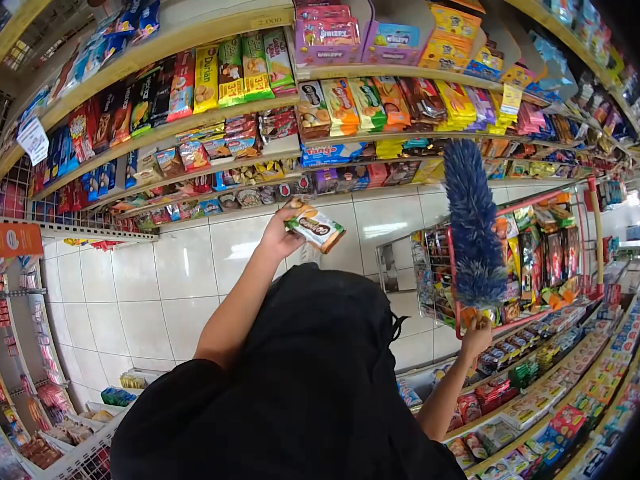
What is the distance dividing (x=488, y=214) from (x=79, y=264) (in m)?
2.243

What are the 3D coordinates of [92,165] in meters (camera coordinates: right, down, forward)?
(-0.573, -0.194, 0.407)

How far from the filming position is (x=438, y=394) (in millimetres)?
394

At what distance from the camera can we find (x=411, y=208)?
1.318 m

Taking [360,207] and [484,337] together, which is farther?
[360,207]

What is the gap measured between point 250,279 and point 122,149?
0.437 m

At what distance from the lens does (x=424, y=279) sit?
75.9 centimetres

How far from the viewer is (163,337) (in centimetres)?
118.7

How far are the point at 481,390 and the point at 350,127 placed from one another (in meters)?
1.272

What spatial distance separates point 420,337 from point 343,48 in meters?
1.383

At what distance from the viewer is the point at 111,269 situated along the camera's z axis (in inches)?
46.20

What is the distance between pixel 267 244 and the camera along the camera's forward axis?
17.86 inches

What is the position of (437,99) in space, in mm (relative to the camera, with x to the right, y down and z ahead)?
(296, -341, 488)

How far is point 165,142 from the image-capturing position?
2.059ft

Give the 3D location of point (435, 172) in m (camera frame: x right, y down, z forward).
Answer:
(0.562, -0.319, 1.065)

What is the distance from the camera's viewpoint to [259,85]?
1.262 ft

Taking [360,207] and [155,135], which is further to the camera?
[360,207]

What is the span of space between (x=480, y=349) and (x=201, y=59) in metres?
0.902

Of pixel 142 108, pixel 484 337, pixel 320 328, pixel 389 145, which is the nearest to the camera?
pixel 320 328

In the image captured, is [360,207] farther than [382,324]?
Yes

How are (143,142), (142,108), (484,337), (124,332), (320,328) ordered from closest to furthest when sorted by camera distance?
(320,328) → (142,108) → (143,142) → (484,337) → (124,332)

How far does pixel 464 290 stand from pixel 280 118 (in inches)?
26.15

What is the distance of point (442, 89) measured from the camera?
0.480 m
